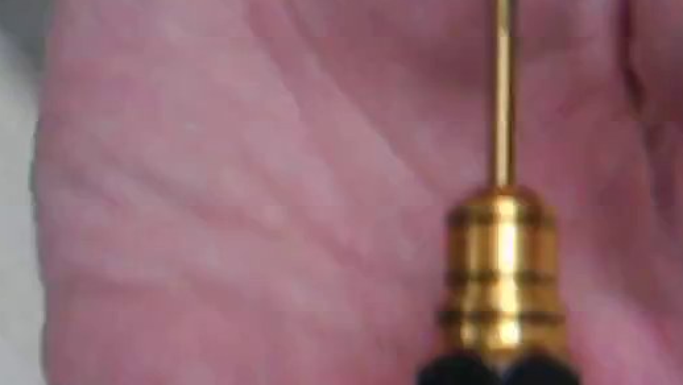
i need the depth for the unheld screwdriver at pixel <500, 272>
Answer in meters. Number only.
0.118

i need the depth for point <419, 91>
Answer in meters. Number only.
0.141

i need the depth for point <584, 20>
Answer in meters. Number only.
0.136

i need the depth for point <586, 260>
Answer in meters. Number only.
0.139

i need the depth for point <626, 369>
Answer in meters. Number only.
0.134

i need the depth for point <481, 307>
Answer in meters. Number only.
0.117

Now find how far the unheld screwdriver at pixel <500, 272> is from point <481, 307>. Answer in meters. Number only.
0.004

